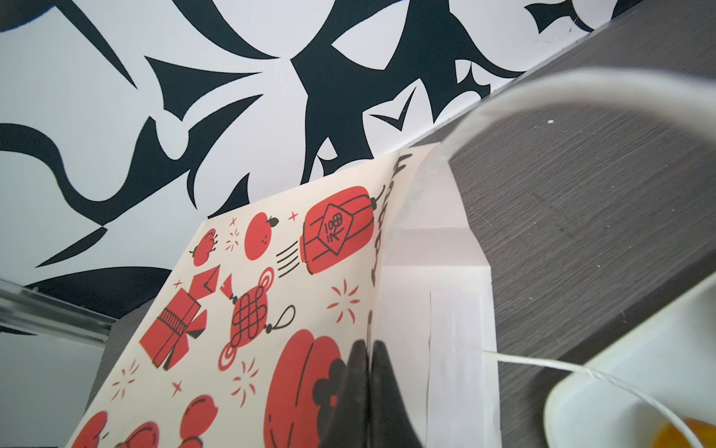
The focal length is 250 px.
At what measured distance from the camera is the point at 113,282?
0.399 m

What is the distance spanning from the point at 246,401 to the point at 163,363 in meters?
0.107

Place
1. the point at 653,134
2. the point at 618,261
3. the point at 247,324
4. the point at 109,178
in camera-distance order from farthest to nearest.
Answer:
the point at 109,178 > the point at 653,134 > the point at 618,261 > the point at 247,324

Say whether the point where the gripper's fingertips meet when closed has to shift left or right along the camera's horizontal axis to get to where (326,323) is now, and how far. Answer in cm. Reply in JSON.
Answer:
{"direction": "left", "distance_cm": 2.0}

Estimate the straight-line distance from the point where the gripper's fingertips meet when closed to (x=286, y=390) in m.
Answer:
0.054

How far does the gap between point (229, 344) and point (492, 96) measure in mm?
505

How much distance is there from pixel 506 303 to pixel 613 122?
0.267 m

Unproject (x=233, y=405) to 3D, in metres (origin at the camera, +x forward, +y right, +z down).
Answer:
(0.134, -0.072, 0.096)

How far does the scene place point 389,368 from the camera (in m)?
0.078

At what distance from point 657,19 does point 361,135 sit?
50.3 centimetres

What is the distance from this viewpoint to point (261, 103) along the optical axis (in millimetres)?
333

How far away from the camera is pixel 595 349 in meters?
0.196

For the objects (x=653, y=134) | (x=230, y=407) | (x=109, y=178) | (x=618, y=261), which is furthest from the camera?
(x=109, y=178)

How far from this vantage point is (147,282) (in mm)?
421

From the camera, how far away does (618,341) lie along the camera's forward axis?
185mm

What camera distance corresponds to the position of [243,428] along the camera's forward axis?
0.123 m

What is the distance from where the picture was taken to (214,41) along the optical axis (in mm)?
280

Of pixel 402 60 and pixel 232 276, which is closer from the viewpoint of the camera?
pixel 232 276

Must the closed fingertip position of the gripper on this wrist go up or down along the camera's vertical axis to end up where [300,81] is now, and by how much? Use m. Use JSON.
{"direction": "up", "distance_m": 0.218}

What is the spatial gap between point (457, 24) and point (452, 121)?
0.127 metres

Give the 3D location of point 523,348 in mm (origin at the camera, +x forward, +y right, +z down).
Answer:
(211, 132, 106)

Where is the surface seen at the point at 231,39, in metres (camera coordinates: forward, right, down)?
(0.284, -0.155, -0.186)

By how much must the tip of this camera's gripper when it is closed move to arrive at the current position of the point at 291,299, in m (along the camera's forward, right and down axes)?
(0.057, -0.045, -0.003)

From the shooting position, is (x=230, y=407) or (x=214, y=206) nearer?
(x=230, y=407)

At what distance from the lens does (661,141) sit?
277mm

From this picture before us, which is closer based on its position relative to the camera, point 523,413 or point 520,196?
point 523,413

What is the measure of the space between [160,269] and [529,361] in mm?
523
